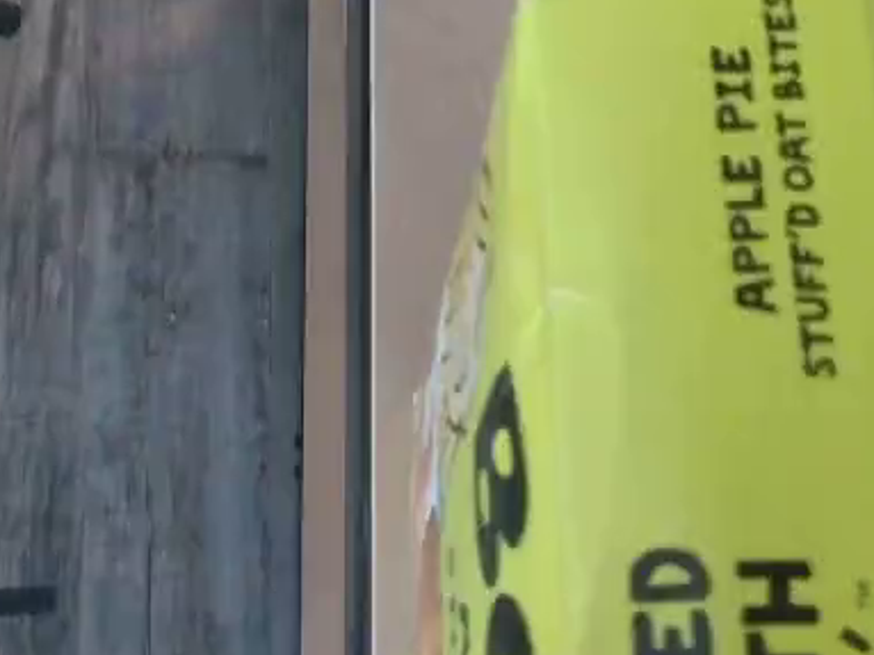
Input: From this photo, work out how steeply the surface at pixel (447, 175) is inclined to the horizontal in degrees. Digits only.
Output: 0
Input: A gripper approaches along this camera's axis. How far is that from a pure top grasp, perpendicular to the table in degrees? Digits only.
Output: 21
